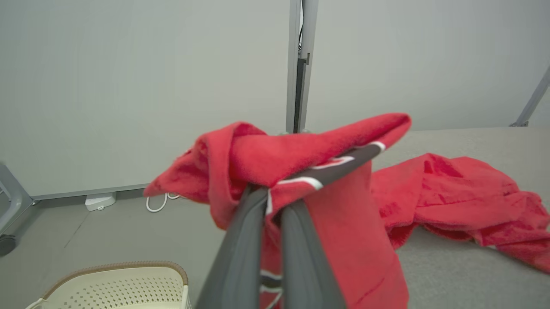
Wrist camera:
[request] Can you tell how far the spot at pixel (x=172, y=151) is from the camera? Tell me briefly.
[reply] Somewhere near 0.711 m.
[request] Quick one: the basket at (x=129, y=285) nearer the lens than the spot at pixel (x=132, y=172)? Answer yes or no.
[reply] yes
[request] How far into the scene is the spot at pixel (x=303, y=49), counting from the camera? Tell me briefly.
[reply] Somewhere near 0.619 m.
[request] How far is the spot at pixel (x=481, y=206) from me, looking through this camera? Tell me briefly.
[reply] Estimated at 0.217 m.
